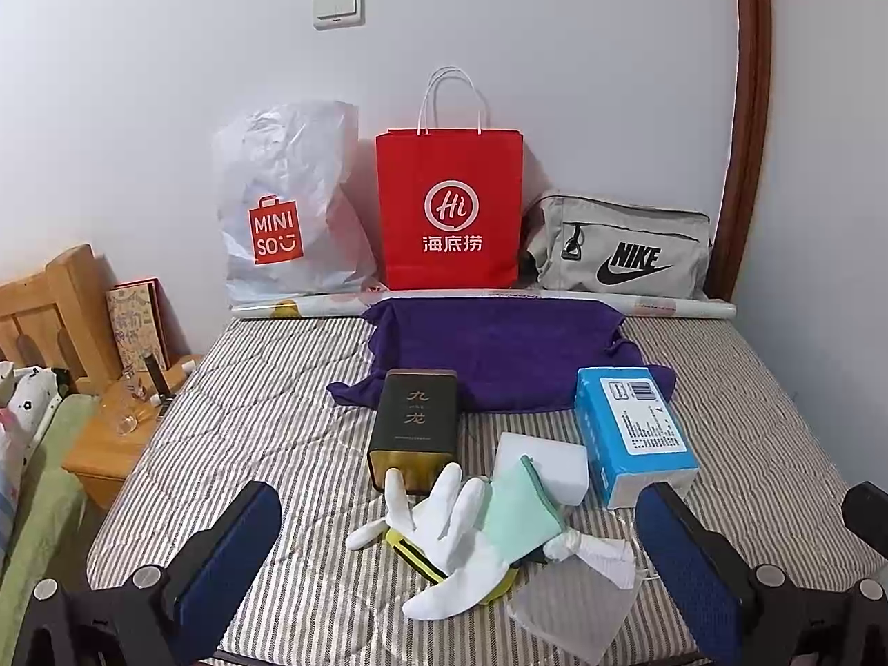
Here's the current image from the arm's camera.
- closer to viewer the purple towel at (514, 353) vs the grey Nike bag at (583, 244): The purple towel.
- width across the dark tea box at (415, 437): 7.7 centimetres.
- depth to the dark tea box at (415, 437): 37.1 centimetres.
